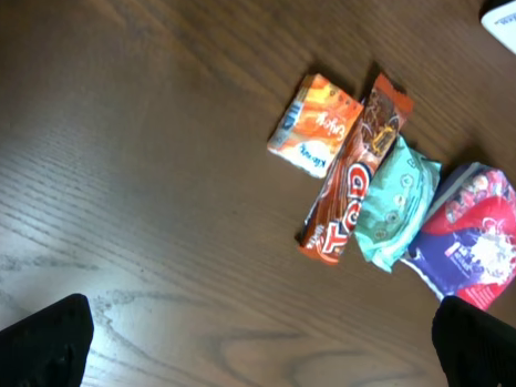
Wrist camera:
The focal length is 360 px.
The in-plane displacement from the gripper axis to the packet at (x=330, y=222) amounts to 65 mm to the right and 102 mm down.
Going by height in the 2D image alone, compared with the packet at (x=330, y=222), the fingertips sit lower.
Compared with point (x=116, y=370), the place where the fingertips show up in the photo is higher.
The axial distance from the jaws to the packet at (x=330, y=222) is 215 mm.
